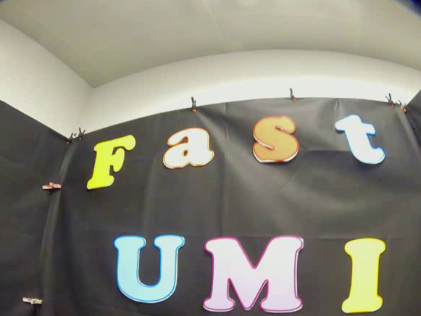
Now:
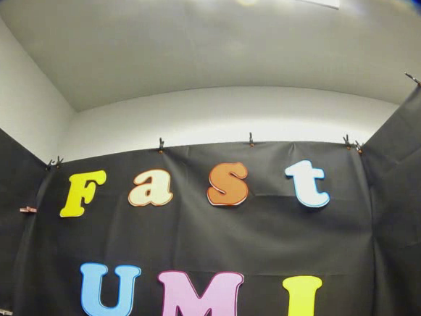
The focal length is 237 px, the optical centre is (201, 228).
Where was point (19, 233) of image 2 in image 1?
[44, 212]
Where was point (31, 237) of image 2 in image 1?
[57, 215]
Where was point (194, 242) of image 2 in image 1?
[244, 204]
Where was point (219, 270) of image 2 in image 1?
[276, 234]
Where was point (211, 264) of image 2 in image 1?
[265, 227]
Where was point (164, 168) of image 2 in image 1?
[200, 126]
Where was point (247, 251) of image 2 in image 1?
[304, 211]
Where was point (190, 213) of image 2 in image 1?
[235, 172]
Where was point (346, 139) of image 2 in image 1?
[388, 98]
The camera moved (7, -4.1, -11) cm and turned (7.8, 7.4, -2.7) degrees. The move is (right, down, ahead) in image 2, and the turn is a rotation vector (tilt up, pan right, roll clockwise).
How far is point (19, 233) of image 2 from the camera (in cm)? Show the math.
Match in image 1: (44, 212)
Lens distortion: too large to triangulate
Estimated depth: about 113.0 cm
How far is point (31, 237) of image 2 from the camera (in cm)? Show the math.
Match in image 1: (57, 215)
Lens distortion: too large to triangulate
Estimated depth: about 108.3 cm
